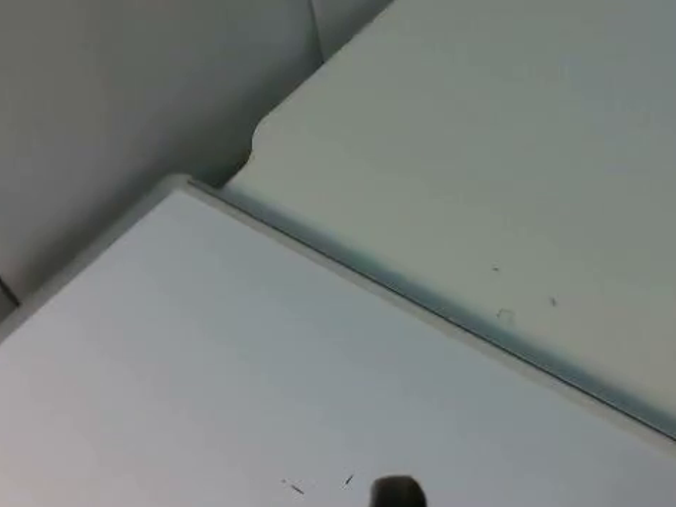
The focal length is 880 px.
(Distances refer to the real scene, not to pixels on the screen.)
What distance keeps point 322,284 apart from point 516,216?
17.2cm

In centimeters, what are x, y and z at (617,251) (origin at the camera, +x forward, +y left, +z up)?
(69.2, -22.1, 0.2)

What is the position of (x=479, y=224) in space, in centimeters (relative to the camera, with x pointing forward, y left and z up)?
(73.6, -11.9, 2.5)

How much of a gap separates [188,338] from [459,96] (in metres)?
0.351

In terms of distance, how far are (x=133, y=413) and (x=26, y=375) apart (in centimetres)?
10.4

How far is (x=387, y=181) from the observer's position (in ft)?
2.583

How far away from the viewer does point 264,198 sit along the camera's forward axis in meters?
0.800

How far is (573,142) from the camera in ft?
2.552

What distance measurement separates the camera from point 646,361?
62.4 cm

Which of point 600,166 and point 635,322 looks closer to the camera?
point 635,322

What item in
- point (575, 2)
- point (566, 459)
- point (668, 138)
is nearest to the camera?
point (566, 459)

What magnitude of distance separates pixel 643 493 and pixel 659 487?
0.011m

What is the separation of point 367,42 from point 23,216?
1.285 feet

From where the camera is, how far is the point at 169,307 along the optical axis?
2.374 ft

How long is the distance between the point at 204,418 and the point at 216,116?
33.4 centimetres

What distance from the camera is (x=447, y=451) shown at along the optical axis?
59.6 cm

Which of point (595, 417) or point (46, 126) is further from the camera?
point (46, 126)

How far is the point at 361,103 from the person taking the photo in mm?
862

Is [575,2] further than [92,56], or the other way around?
[575,2]

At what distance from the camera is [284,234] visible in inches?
29.89

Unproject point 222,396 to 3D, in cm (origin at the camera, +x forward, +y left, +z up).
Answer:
(65.7, 8.6, -10.7)

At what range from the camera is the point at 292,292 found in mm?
711

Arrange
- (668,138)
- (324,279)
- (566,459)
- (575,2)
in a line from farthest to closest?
(575,2) → (668,138) → (324,279) → (566,459)
